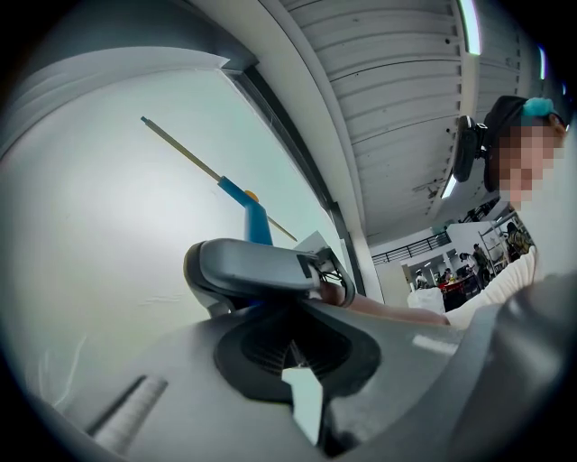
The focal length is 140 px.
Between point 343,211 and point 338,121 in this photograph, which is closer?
point 338,121

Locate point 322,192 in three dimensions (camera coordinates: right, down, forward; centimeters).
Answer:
(37.4, -46.2, 151.7)

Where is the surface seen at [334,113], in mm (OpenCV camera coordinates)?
(380, -1013, 900)

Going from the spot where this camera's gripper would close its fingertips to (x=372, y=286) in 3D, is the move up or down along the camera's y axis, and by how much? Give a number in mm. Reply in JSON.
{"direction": "down", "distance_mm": 796}

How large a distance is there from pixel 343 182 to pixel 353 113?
29.91 inches

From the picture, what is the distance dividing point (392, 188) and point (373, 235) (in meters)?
1.678

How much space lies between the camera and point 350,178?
1410 millimetres

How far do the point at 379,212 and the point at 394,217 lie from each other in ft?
1.860

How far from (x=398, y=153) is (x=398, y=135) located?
270 millimetres

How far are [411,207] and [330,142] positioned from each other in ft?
8.618

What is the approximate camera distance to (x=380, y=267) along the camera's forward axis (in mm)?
1922

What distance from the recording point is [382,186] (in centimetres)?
185.5

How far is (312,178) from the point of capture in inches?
51.84

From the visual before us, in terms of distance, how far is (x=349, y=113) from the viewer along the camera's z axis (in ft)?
3.370

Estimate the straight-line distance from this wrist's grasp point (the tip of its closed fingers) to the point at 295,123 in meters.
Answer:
1.226

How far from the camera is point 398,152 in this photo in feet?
4.397

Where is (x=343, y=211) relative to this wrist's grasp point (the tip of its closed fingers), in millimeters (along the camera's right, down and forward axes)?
(788, -362, 1805)

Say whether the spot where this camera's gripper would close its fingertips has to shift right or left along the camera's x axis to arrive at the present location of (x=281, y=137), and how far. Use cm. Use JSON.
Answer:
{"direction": "left", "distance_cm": 7.4}

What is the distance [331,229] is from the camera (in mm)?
1062

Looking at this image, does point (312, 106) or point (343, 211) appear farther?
point (343, 211)

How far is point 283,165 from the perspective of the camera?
1.753ft

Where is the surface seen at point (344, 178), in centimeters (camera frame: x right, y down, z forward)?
(61.5, -61.0, 140.4)

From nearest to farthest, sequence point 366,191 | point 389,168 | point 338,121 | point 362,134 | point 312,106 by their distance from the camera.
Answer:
point 312,106 < point 338,121 < point 362,134 < point 389,168 < point 366,191

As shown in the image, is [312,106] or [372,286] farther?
[372,286]

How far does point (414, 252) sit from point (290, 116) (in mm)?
8482

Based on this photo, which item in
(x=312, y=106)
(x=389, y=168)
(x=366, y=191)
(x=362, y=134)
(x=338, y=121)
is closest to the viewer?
(x=312, y=106)

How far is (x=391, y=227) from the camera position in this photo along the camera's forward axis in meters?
2.982
